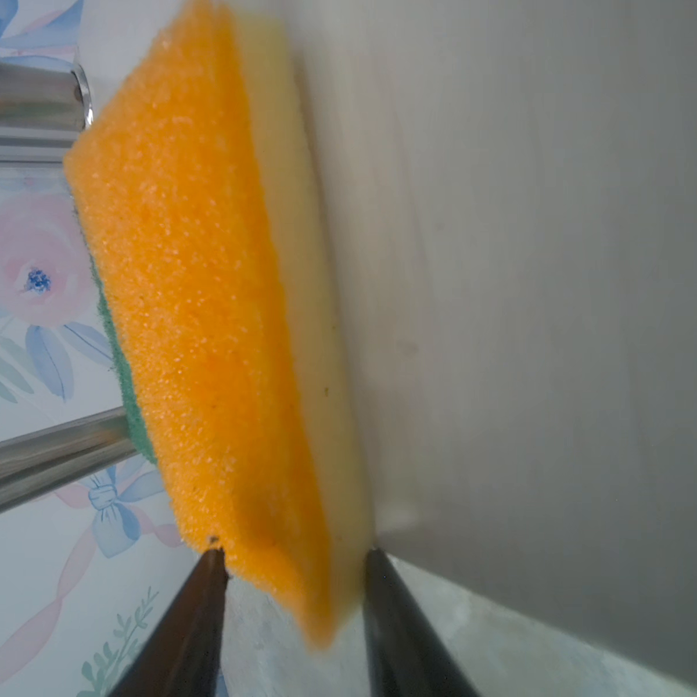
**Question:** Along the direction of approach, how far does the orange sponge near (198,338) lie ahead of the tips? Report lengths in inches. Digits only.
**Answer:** 0.8

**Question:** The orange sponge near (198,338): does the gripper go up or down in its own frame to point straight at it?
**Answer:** up

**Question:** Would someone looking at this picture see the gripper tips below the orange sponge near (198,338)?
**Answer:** Yes.

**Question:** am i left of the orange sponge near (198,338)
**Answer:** No.

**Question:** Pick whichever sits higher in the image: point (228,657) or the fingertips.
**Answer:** The fingertips.

